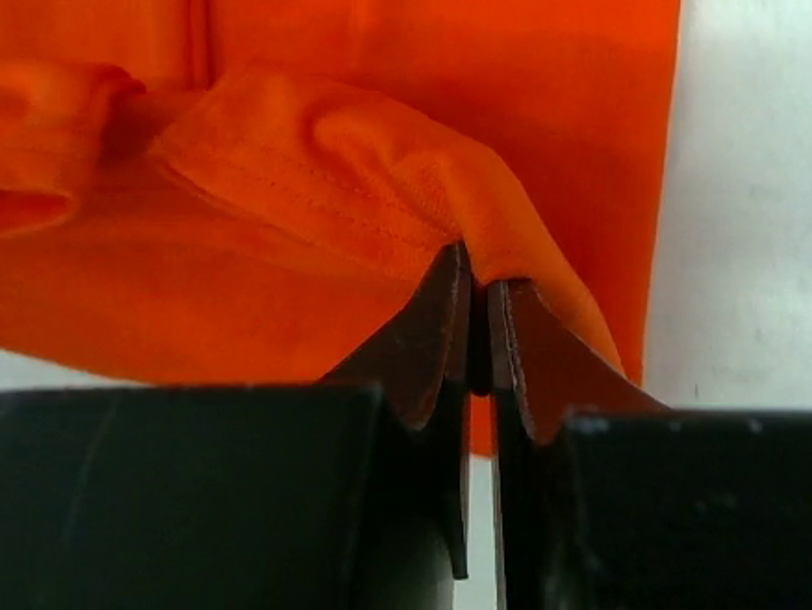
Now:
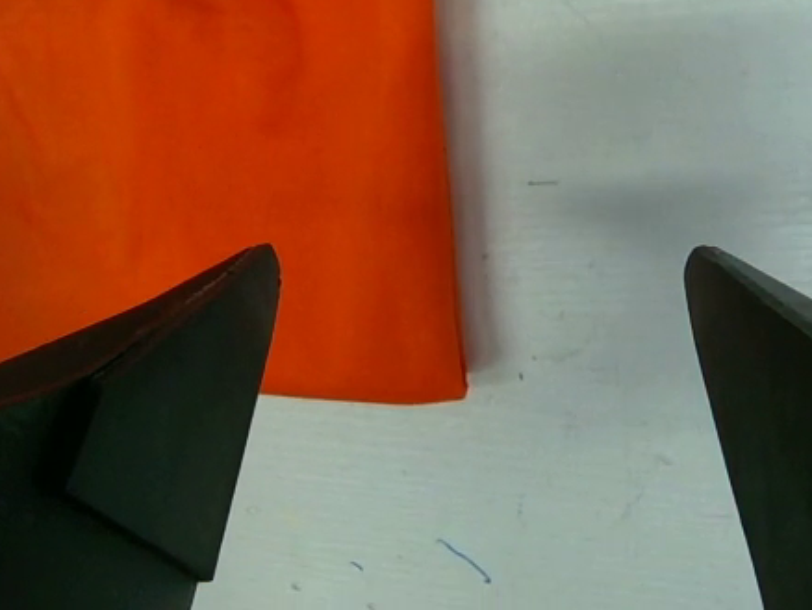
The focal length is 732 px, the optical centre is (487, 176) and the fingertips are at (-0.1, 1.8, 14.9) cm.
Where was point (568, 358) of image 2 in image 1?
[750, 378]
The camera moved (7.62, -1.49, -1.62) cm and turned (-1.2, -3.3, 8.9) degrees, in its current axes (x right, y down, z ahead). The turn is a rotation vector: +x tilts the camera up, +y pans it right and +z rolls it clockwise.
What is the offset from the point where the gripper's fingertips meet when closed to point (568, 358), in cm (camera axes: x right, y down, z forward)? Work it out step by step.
Match in image 1: (750, 378)
Lens distortion: small
Without the rotation = (750, 378) rotated by (1.2, 3.3, -8.9) degrees = (825, 319)
Shift in x = 825 - 568 = 257 px
Pixels from centre = 825 - 487 = 338 px
Depth = (focal length · move right - pixels from centre · move ahead) / shift = (732 · 7.62 - 338 · (-1.62)) / 257 = (5577.84 - (-547.56)) / 257 = 6125.4 / 257 = 23.8 cm
Right of the camera = (x - centre x) · depth / focal length = (568 - 487) · 23.8 / 732 = 2.6 cm
Down from the camera = (y - centre y) · depth / focal length = (358 - 176) · 23.8 / 732 = 5.9 cm
Offset = (right, down, depth) - fingertips = (2.6, 5.9, 23.8) - (-0.1, 1.8, 14.9) = (2.7, 4.1, 8.9) cm
Is that point where the fingertips would close? no
